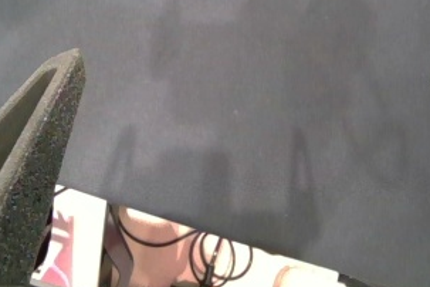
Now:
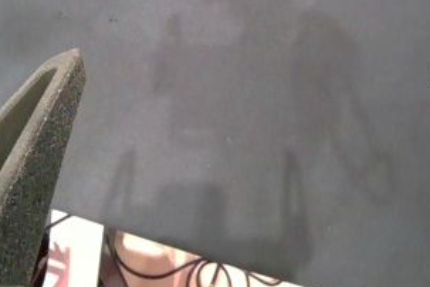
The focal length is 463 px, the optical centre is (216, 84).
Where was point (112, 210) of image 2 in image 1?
[113, 185]
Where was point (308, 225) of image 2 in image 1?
[318, 201]
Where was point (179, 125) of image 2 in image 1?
[183, 96]
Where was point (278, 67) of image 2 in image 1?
[289, 35]
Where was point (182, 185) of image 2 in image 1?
[186, 159]
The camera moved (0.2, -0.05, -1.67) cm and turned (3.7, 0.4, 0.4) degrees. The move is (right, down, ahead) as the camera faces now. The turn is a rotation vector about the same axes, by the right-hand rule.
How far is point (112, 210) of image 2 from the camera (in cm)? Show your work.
In image 1: (113, 185)
Lens distortion: small
Without the rotation = (113, 185) rotated by (-3.7, -0.4, -0.4) degrees = (109, 218)
Disparity in y = 218 - 210 = 8 px, too small to triangulate
Estimated depth ≈ 28.2 cm
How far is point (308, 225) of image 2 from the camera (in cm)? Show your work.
In image 1: (318, 201)
Lens distortion: small
Without the rotation = (318, 201) rotated by (-3.7, -0.4, -0.4) degrees = (317, 232)
Disparity in x = 317 - 308 = 9 px, too small to triangulate
Estimated depth ≈ 29.0 cm
